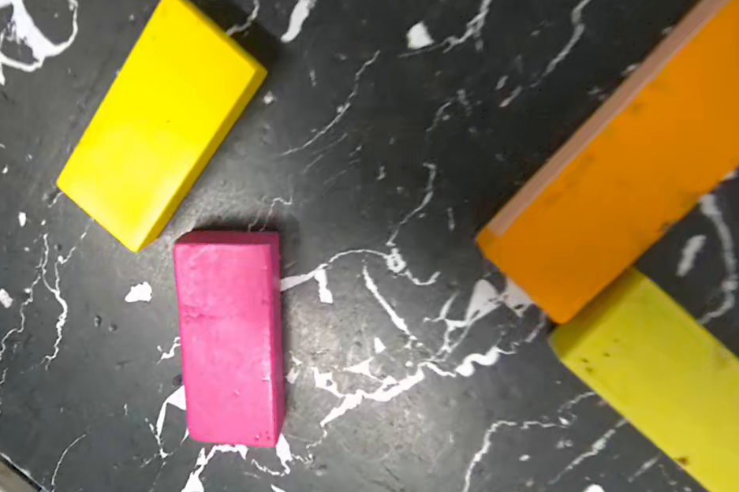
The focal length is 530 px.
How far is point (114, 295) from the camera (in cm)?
17.5
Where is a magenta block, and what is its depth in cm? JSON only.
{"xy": [225, 261], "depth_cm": 15.0}
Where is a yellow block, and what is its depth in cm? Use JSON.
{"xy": [189, 80], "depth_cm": 13.8}
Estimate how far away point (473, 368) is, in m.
0.161
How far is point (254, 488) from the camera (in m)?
0.185
